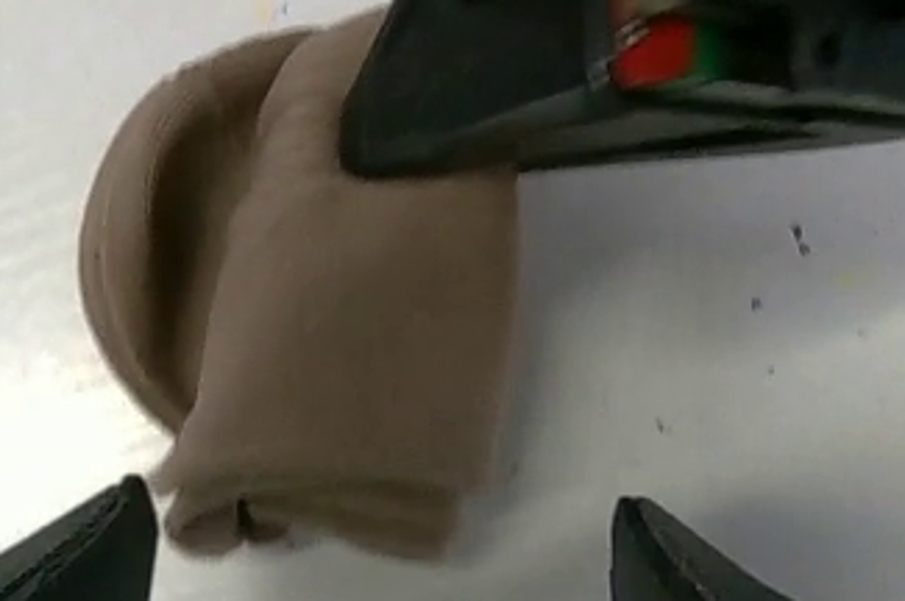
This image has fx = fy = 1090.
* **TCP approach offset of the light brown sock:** 32 mm.
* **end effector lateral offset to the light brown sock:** Left 10 mm.
